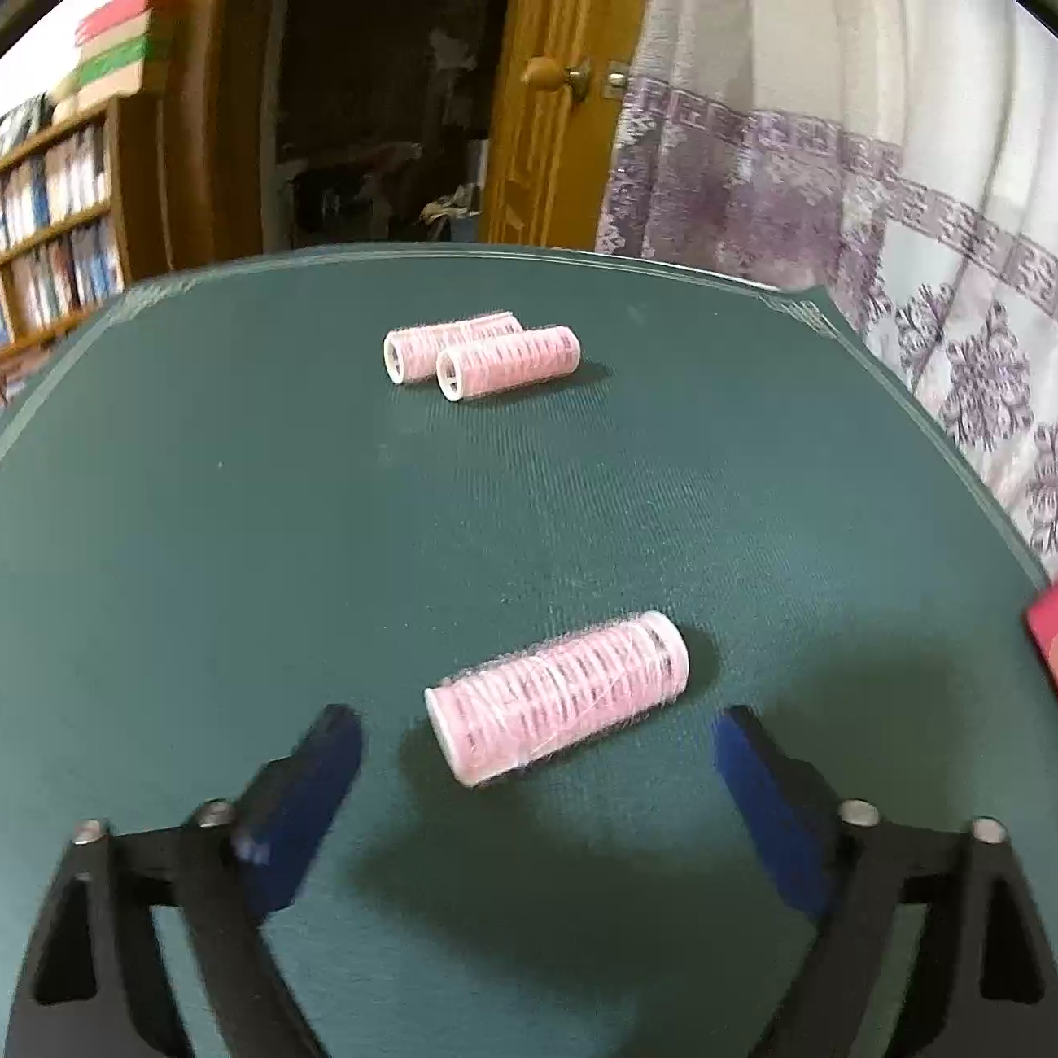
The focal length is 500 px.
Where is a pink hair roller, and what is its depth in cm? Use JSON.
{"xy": [559, 697], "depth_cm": 12.5}
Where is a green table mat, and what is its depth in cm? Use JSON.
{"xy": [205, 570], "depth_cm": 15.6}
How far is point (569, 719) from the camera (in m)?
0.125
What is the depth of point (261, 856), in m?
0.063
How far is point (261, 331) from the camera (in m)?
0.262
